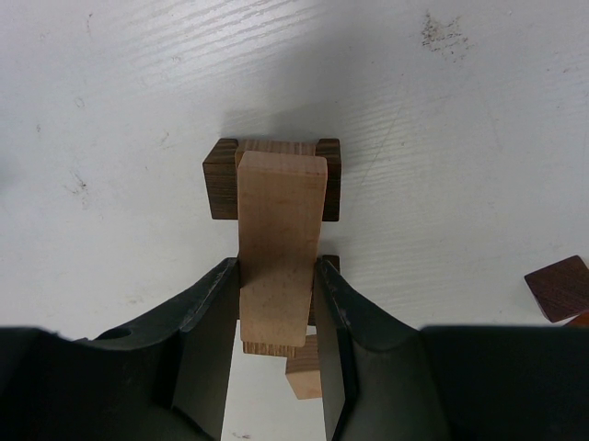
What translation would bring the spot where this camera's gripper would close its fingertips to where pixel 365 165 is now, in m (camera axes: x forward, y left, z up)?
(0.031, -0.043, 0.047)

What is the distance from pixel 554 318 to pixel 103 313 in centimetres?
29.2

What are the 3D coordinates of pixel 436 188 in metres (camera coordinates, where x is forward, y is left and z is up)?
(0.184, -0.075, 0.019)

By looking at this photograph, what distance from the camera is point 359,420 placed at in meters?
0.07

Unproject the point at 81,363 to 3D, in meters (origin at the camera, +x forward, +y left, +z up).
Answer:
(0.043, 0.025, -0.017)

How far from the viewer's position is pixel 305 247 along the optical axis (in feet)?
0.44

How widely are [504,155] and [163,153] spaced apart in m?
0.17

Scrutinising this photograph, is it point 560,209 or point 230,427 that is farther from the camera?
point 230,427

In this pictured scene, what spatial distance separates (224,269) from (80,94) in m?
0.12

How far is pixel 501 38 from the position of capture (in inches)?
5.70

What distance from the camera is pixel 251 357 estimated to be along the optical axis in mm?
273

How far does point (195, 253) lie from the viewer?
22.1 centimetres

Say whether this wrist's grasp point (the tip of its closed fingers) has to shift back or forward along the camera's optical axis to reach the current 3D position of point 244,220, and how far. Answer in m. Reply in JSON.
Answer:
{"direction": "back", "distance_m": 0.019}

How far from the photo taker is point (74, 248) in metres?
0.23

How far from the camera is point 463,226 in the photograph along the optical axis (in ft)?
0.64

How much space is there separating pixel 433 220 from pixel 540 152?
0.06m

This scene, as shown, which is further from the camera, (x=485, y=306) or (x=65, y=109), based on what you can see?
(x=485, y=306)

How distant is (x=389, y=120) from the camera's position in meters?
0.17

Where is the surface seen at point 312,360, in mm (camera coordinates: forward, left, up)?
(235, -14, -88)

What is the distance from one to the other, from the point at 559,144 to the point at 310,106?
4.63 inches

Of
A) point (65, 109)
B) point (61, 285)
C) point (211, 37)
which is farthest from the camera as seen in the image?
point (61, 285)

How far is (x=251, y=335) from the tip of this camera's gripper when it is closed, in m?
0.04

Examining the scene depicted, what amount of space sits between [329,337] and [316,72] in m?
0.12

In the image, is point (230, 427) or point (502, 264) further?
point (230, 427)

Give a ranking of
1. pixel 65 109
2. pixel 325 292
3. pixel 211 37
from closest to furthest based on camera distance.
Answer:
pixel 325 292 → pixel 211 37 → pixel 65 109

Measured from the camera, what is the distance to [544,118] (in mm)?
161

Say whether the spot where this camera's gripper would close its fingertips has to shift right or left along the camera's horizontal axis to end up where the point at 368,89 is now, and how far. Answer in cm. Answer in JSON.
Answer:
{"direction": "right", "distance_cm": 4.0}
